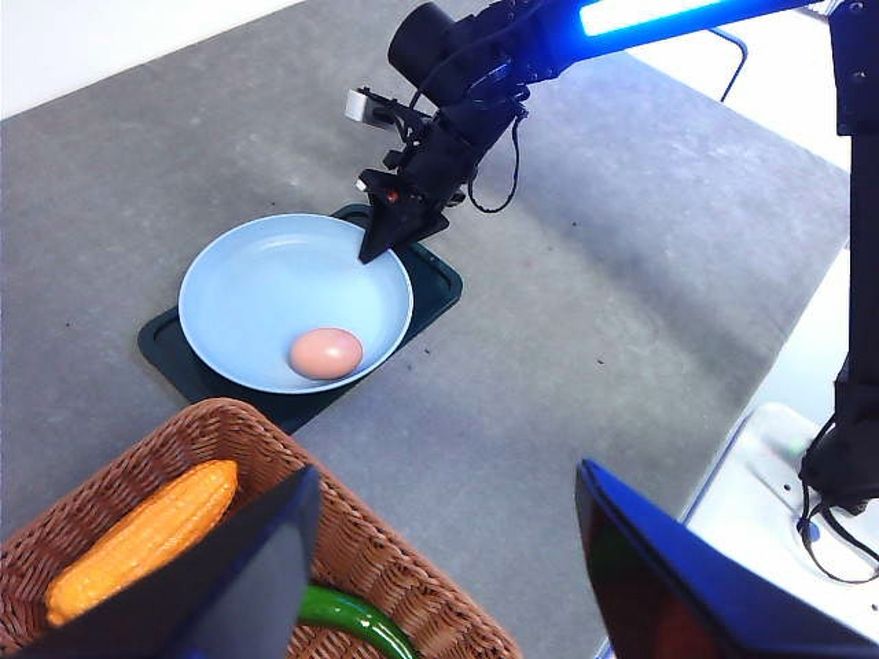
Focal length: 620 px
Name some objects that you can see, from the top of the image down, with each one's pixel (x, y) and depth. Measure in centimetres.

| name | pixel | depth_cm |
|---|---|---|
| light blue plate | [264, 283] | 59.8 |
| black tray | [437, 287] | 63.2 |
| pink egg | [319, 353] | 51.7 |
| yellow corn cob | [184, 510] | 41.5 |
| brown wicker basket | [356, 552] | 42.7 |
| green chili pepper | [322, 607] | 40.3 |

